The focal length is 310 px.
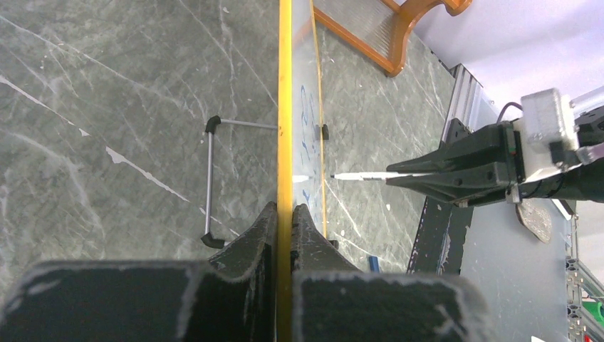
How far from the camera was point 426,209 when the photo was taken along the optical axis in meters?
0.543

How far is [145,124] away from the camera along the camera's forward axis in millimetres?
337

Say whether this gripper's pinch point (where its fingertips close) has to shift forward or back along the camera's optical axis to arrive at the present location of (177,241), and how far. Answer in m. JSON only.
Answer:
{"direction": "forward", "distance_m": 0.173}

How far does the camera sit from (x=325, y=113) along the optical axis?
0.479 metres

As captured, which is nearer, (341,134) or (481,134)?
(481,134)

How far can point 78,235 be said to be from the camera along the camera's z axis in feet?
0.919

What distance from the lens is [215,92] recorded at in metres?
0.392

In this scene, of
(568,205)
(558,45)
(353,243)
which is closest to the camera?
(353,243)

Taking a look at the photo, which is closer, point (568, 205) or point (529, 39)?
point (529, 39)

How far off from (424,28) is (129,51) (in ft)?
2.146

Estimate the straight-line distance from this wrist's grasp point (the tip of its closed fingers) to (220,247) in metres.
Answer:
0.222

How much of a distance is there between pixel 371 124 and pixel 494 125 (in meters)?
0.253

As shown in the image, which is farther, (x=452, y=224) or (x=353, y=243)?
(x=452, y=224)

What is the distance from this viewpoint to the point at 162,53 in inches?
14.53

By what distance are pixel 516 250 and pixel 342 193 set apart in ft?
1.565

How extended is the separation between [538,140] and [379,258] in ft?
0.917

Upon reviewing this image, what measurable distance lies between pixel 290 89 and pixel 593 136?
1.137 ft

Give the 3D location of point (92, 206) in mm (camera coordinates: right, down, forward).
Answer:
(-199, 33, 292)

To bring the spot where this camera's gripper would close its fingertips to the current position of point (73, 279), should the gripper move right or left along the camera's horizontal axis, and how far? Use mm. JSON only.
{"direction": "left", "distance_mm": 19}

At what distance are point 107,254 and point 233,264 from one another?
27.4 centimetres

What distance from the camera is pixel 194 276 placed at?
0.035 m

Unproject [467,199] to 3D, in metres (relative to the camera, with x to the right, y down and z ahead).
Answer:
(0.189, 0.030, 0.348)

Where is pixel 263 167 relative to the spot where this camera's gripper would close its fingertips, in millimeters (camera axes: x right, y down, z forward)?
(-42, -25, 251)

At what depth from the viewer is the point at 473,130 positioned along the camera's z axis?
702 mm

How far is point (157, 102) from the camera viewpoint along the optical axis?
0.350 meters

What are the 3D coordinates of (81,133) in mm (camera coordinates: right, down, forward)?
(-218, -39, 303)

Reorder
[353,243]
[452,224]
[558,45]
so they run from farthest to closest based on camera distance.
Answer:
1. [558,45]
2. [452,224]
3. [353,243]
